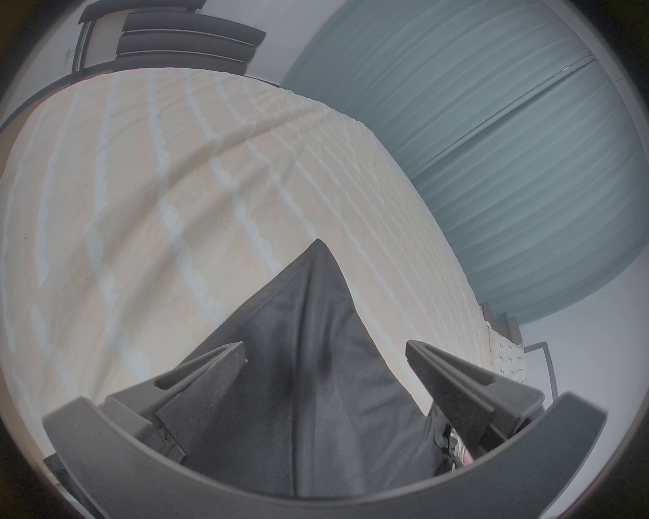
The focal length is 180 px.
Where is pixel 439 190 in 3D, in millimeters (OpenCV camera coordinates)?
(850, -511, 1095)

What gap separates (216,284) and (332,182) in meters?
0.285

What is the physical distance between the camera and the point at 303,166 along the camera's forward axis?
0.975 ft

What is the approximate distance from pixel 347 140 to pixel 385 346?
0.627m

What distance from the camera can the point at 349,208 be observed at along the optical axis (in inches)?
12.96

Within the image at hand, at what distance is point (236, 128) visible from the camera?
218 millimetres

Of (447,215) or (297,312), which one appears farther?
(447,215)

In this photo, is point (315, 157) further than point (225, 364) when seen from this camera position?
Yes

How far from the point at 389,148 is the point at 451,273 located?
104.7cm

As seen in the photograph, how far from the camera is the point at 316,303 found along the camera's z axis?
0.186 m

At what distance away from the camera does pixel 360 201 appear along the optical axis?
0.372m

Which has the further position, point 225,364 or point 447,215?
point 447,215

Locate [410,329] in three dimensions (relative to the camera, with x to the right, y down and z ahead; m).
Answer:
(0.164, 0.132, 0.296)

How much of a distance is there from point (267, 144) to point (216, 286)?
0.822 feet

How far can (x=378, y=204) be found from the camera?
1.406 ft

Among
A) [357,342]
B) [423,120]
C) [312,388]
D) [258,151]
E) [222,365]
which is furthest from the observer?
[423,120]

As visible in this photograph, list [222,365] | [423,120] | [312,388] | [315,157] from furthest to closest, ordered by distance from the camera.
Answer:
[423,120], [315,157], [312,388], [222,365]

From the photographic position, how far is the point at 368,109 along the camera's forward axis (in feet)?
3.672

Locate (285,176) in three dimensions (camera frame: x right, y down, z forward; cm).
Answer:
(-5.9, -12.9, 25.3)

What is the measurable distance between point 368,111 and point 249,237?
156.6cm

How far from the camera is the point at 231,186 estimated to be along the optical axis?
0.603 ft

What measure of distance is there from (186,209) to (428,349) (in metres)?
0.220

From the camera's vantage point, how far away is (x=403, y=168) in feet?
3.835
